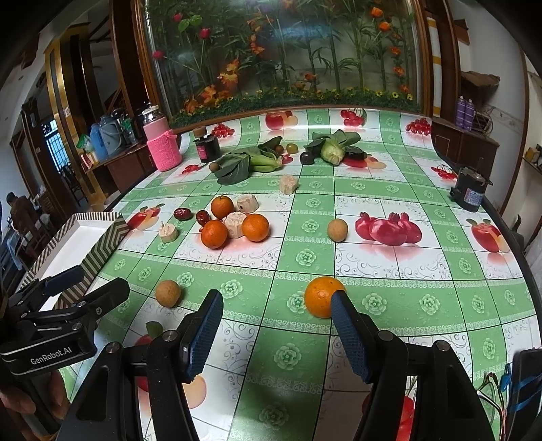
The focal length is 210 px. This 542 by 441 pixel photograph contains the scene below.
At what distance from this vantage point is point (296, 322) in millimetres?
164

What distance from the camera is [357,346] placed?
7.3 cm

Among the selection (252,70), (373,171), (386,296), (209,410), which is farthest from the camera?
(252,70)

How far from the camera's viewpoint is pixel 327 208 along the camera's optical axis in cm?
26.8

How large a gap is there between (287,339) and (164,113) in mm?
1602

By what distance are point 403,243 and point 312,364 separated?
0.544ft

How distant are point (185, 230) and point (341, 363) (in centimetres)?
25.3

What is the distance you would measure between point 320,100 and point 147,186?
1073 millimetres

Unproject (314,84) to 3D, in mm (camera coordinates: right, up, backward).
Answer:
(250, 937, -972)

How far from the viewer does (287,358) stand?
0.141 meters

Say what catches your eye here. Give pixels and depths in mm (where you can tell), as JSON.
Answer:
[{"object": "black cylinder", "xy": [471, 190]}, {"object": "brown fruit", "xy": [168, 293], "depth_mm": 178}, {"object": "small tan fruit", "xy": [337, 230], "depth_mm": 212}, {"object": "orange", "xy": [321, 297], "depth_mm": 153}]

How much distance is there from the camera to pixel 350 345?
81 millimetres

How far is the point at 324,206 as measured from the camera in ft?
0.892

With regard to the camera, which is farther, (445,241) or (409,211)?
(409,211)

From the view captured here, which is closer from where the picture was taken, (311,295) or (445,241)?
(311,295)

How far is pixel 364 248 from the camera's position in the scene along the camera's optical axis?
8.28 inches

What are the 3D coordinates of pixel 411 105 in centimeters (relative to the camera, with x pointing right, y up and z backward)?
(85.9, 84.2, -87.7)

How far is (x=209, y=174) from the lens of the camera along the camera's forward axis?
1.361 feet
